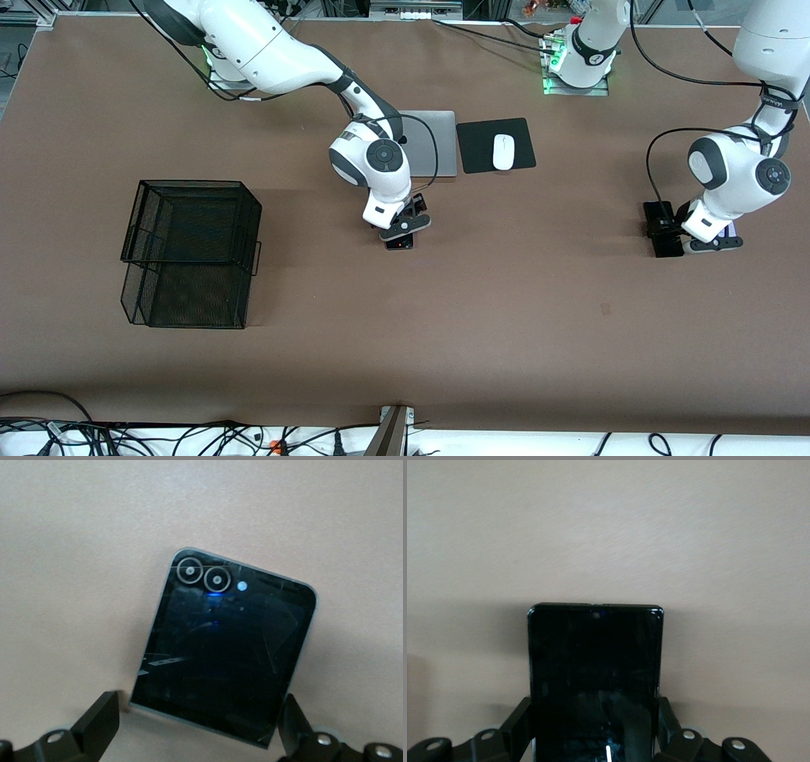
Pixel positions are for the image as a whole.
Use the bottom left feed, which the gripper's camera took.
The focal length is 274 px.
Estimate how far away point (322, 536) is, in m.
0.139
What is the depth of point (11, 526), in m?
0.146
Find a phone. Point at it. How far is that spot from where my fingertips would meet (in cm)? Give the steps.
Where the fingertips would meet: at (200, 699), depth ≈ 16.4 cm
Phone: at (227, 641), depth ≈ 13.6 cm
Ahead = object depth - fingertip depth = 13.6 - 16.4 = -2.8 cm
Right of the fingertips ≈ 1.5 cm
Down from the fingertips ≈ -3.9 cm
Straight-line distance = sqrt(ahead^2 + right^2 + down^2) = sqrt((-2.8)^2 + 1.5^2 + (-3.9)^2) = 5.0 cm
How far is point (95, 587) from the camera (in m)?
0.146
